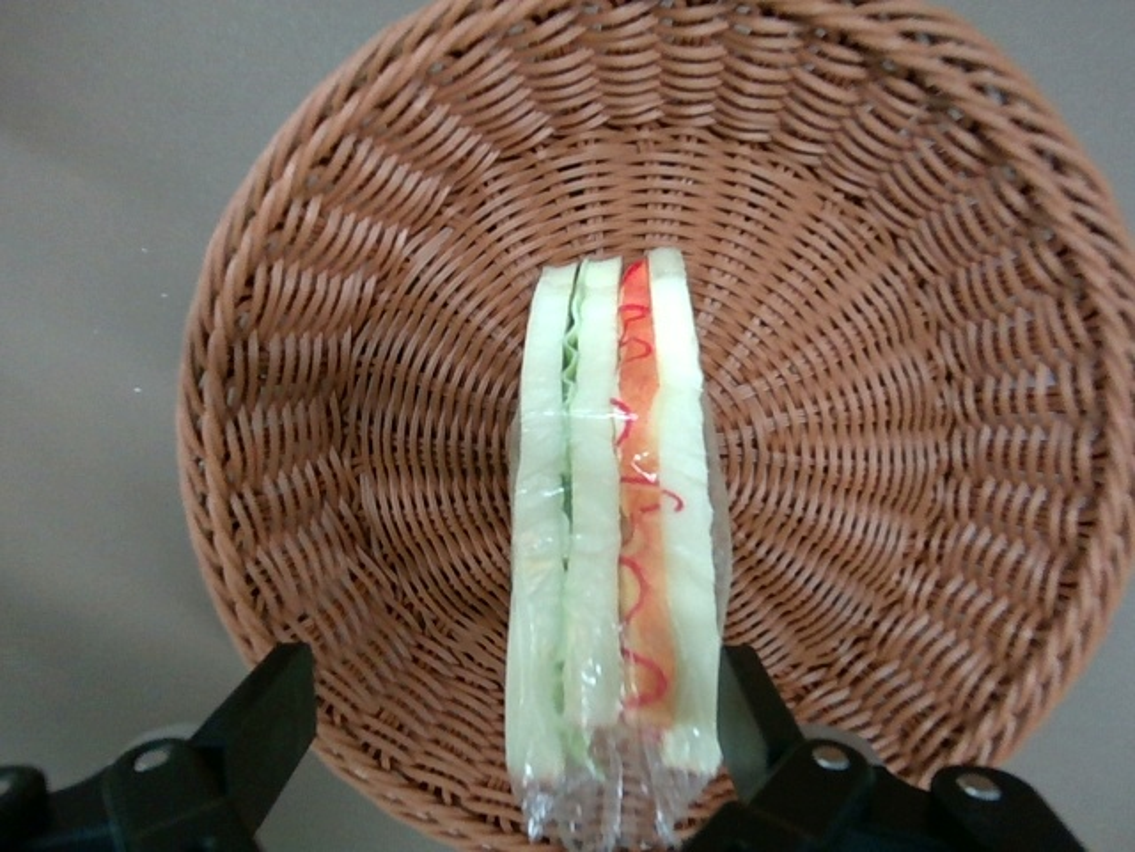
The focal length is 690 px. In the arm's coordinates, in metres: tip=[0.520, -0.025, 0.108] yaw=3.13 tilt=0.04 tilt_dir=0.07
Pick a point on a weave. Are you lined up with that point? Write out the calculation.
Weave: pixel (885, 444)
Where the gripper would land: (521, 655)
Offset right in the image ≈ 0.120 m
Offset up in the image ≈ 0.034 m
Image right, in the arm's axes = (cos(yaw), sin(yaw)) = (cos(3.13), sin(3.13)) = (-1.000, 0.012)
Image up, in the arm's axes = (-sin(yaw), cos(yaw)) = (-0.012, -1.000)
Move = offset right × image right + offset up × image up = 0.120 × (-1.000, 0.012) + 0.034 × (-0.012, -1.000) = (-0.120, -0.033) m
New position = tip + move = (0.520, -0.025) + (-0.120, -0.033) = (0.400, -0.058) m
Length of the move = √((-0.120)² + (-0.033)²) = 0.124 m
Lined up (within 0.02 m)? 0.124 ≥ 0.02, so no
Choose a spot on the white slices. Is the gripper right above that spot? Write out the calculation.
White slices: pixel (612, 535)
Where the gripper would land: (521, 655)
Offset right in the image ≈ 0.022 m
Offset up in the image ≈ 0.029 m
Image right, in the arm's axes = (cos(yaw), sin(yaw)) = (cos(3.13), sin(3.13)) = (-1.000, 0.012)
Image up, in the arm's axes = (-sin(yaw), cos(yaw)) = (-0.012, -1.000)
Move = offset right × image right + offset up × image up = 0.022 × (-1.000, 0.012) + 0.029 × (-0.012, -1.000) = (-0.022, -0.029) m
New position = tip + move = (0.520, -0.025) + (-0.022, -0.029) = (0.498, -0.054) m
Length of the move = √((-0.022)² + (-0.029)²) = 0.036 m
Lined up (within 0.02 m)? 0.036 ≥ 0.02, so no
